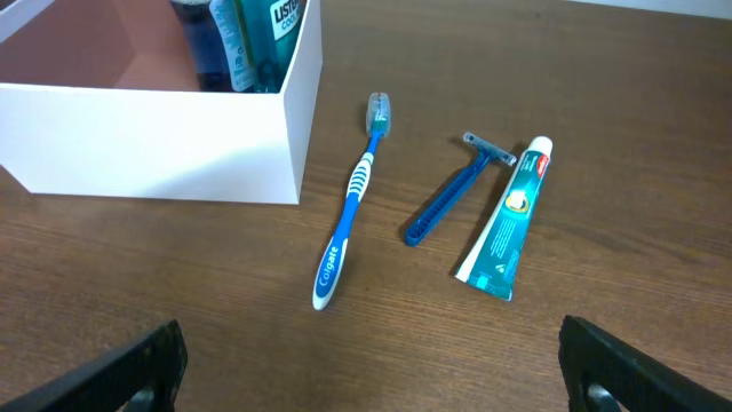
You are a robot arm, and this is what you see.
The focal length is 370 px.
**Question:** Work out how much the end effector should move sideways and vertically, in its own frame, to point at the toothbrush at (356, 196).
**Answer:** left by 0.2 inches, down by 1.3 inches

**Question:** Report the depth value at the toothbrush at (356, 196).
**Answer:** 10.3 inches

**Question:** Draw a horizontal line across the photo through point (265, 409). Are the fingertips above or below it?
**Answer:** above

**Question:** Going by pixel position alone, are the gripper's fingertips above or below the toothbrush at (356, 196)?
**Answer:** below

